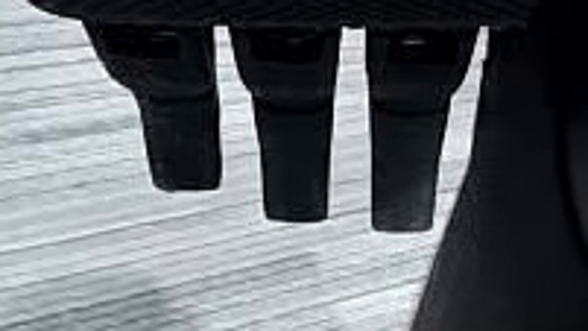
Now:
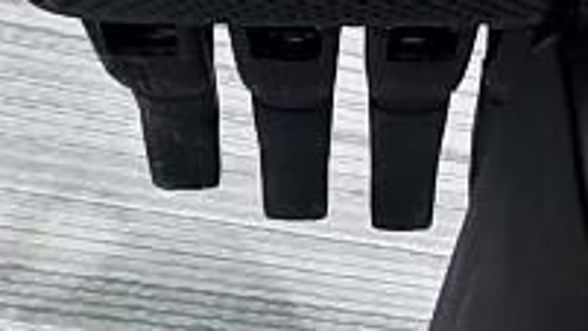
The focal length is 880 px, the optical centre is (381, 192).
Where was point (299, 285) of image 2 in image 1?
[65, 295]
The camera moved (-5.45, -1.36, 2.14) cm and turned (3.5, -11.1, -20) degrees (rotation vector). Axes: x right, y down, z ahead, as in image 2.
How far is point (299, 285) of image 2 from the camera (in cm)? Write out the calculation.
Same point in image 1: (65, 295)
Lens distortion: small
Without the rotation = (65, 295) rotated by (-3.5, 11.1, 20) degrees = (219, 261)
Shift in x = 219 - 299 = -80 px
Pixels from centre = 219 - 381 = -162 px
Depth = (focal length · move right - pixels from centre · move ahead) / shift = (880 · (-5.45) - (-162) · 2.14) / (-80) = (-4796 - (-346.68)) / (-80) = -4449.32 / (-80) = 55.6 cm
